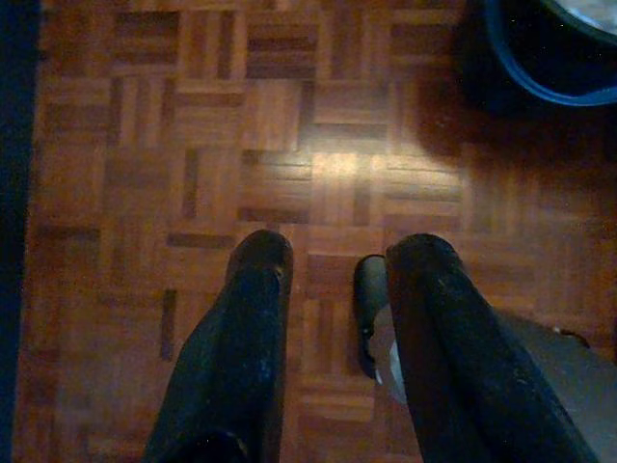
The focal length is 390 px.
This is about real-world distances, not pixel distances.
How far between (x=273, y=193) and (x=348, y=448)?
444 mm

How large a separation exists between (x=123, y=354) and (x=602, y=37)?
778 millimetres

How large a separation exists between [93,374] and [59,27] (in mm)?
621

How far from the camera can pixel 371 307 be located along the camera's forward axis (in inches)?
23.20

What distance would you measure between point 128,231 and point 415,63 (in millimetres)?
567

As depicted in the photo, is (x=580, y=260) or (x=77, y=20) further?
(x=77, y=20)

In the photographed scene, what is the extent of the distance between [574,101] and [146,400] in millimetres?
775

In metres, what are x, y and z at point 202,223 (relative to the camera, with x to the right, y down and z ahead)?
(-0.185, -0.011, 0.668)

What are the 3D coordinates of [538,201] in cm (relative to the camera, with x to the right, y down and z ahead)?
(36.8, -4.6, 62.7)

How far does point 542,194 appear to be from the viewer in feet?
2.057

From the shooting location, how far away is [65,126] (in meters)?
0.693

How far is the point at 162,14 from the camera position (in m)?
0.682

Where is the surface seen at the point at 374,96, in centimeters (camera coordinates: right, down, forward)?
(10.6, -22.1, 65.0)

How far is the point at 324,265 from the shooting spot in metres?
0.650

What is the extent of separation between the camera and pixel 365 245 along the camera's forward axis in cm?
64.6

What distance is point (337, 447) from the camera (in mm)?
647

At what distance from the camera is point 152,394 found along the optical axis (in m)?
0.671

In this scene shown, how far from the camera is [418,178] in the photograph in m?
0.641

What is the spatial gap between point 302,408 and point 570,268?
19.47 inches
